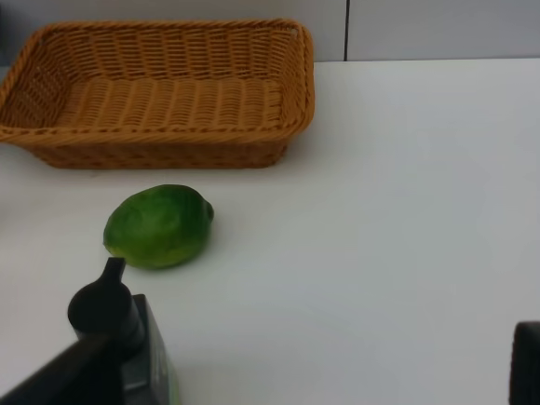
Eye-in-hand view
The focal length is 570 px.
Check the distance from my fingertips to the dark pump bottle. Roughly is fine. About 8 inches from the dark pump bottle.
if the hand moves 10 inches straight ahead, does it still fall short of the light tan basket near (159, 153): yes
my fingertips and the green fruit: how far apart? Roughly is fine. My estimate: 13 inches.
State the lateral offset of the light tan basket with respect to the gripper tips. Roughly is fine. 5 inches to the left, more or less.
